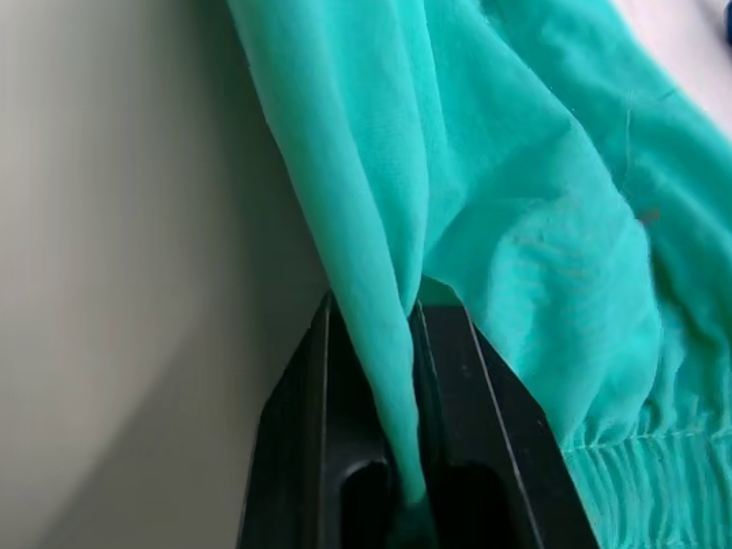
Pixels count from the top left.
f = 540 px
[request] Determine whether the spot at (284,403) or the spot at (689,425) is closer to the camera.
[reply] The spot at (284,403)
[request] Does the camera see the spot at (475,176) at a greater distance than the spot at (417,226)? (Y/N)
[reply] Y
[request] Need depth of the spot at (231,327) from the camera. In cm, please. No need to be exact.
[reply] 9 cm
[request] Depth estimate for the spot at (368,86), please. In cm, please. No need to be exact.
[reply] 8 cm
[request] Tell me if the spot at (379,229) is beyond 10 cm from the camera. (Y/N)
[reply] N
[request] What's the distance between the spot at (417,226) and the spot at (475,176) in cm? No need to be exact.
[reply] 4 cm
